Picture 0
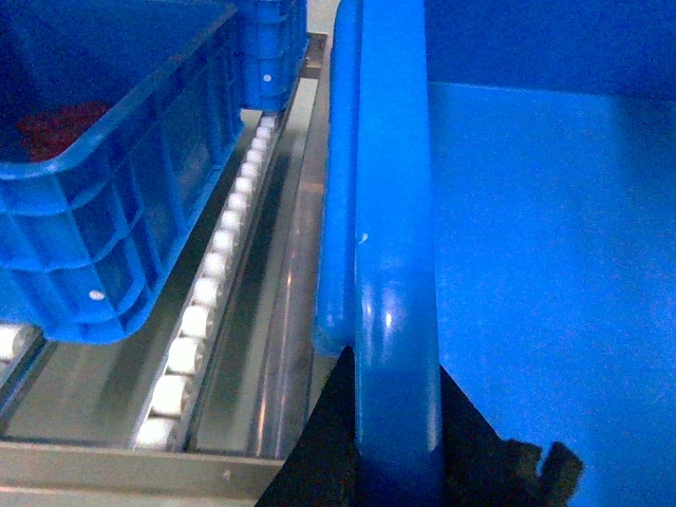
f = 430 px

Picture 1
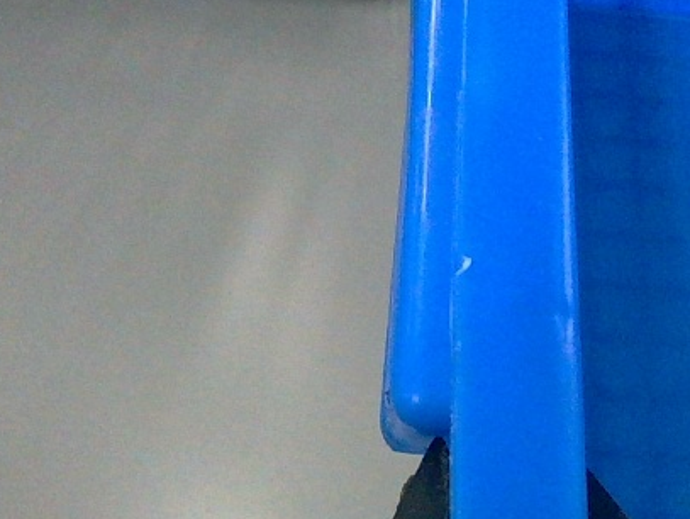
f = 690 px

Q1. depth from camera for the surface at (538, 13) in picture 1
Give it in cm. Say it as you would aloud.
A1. nine centimetres

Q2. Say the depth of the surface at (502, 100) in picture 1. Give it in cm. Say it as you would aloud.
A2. eight centimetres

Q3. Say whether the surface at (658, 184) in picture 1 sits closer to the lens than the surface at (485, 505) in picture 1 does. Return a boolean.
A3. false

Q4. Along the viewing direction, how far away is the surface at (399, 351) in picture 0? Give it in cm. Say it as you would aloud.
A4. seven centimetres

